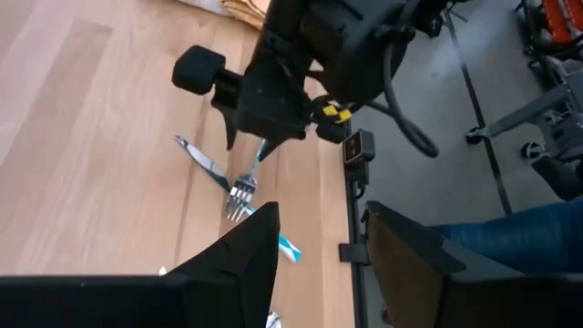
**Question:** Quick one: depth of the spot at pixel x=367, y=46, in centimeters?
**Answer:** 19.9 cm or so.

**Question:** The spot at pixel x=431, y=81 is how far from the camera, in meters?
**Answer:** Looks like 2.206 m.

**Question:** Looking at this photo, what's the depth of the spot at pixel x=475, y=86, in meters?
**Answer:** It's about 2.409 m away.

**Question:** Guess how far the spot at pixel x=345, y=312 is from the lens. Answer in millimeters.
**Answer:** The camera is 382 mm from the spot at pixel x=345, y=312.

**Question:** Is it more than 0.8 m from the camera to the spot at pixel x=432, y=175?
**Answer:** yes

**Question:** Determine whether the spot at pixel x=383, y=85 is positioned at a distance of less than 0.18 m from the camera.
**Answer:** no

